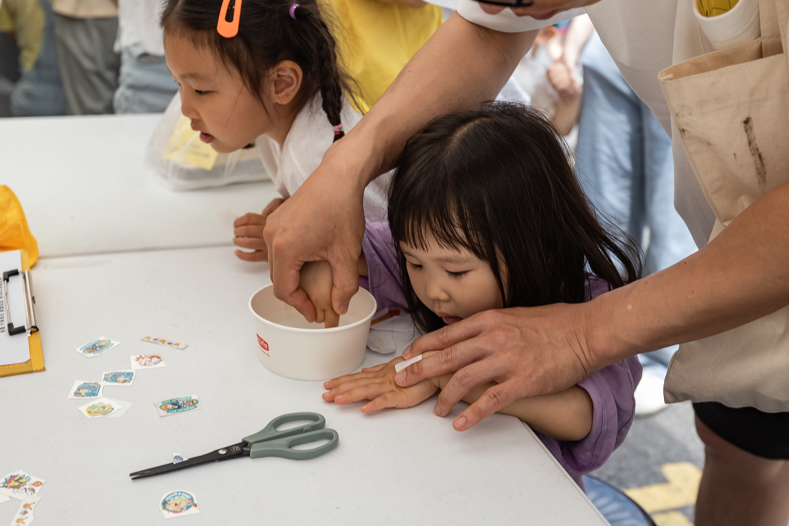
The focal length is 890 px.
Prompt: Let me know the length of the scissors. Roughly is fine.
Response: 8 inches

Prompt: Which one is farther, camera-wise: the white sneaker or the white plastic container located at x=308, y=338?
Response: The white sneaker

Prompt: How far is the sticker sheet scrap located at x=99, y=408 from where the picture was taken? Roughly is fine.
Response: 35 inches

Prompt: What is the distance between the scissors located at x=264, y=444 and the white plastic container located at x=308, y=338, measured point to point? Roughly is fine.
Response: 5 inches

